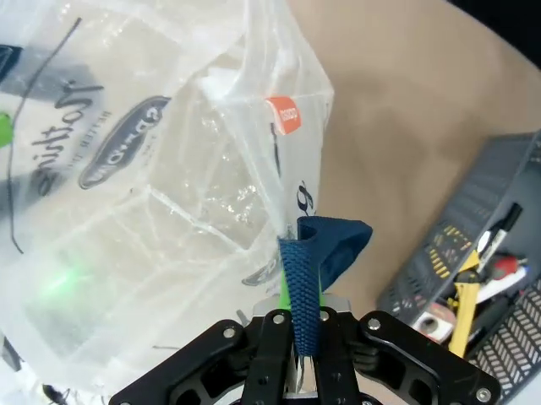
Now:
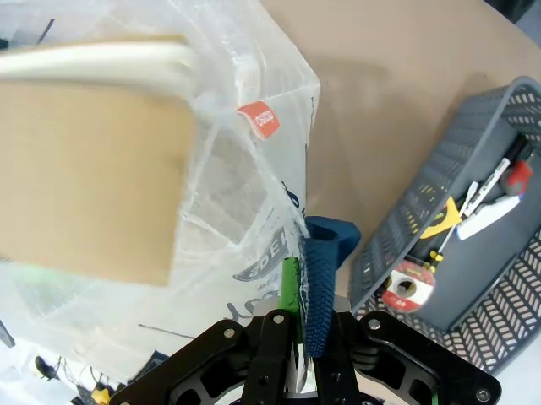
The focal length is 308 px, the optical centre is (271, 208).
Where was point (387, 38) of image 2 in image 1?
[413, 82]
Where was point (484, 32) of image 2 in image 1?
[503, 73]
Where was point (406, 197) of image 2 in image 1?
[430, 238]
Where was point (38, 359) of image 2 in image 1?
[47, 386]
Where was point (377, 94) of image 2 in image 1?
[404, 137]
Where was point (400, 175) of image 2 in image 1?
[424, 215]
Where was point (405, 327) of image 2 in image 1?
on the gripper
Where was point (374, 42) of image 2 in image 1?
[401, 86]
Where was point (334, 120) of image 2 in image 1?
[362, 163]
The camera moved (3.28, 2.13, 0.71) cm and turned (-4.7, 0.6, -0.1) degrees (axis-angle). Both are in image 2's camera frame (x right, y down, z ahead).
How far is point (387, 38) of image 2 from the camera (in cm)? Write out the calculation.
Match in image 1: (413, 82)
Lens distortion: too large to triangulate
Estimated depth ≈ 30.4 cm
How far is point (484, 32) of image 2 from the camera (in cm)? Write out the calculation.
Match in image 1: (503, 73)
Lens distortion: too large to triangulate
Estimated depth ≈ 27.0 cm
